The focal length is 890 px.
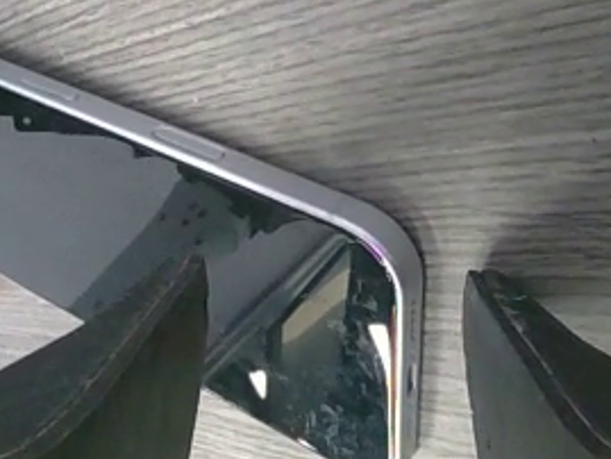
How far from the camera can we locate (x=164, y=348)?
4.61 inches

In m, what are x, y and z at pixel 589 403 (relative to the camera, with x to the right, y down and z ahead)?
(0.028, 0.017, 0.086)

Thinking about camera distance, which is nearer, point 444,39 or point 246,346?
point 444,39

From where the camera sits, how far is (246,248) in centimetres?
17.6

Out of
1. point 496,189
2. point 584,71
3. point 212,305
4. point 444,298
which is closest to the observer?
point 584,71

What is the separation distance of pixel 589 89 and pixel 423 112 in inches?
1.13

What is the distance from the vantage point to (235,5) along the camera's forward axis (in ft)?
0.499

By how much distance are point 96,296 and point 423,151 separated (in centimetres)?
11.9

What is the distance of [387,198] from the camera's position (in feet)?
0.504

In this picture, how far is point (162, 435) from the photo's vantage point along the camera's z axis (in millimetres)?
117

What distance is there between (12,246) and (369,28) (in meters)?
0.148

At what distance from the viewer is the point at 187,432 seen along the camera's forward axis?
0.135 metres

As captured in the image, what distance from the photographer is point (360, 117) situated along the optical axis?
0.483ft

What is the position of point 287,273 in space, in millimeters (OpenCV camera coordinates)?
(-3, 8, 172)

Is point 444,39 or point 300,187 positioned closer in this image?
point 444,39

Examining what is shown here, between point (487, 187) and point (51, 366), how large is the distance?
72mm

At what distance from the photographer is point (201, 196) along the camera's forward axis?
0.177m

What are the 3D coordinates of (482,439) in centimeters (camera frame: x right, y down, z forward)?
(2.5, 3.0, 12.8)

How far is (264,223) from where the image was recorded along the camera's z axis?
0.550ft

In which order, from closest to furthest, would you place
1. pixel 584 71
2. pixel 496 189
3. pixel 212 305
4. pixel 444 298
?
1. pixel 584 71
2. pixel 496 189
3. pixel 444 298
4. pixel 212 305

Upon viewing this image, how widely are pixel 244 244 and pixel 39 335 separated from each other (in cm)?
13.6
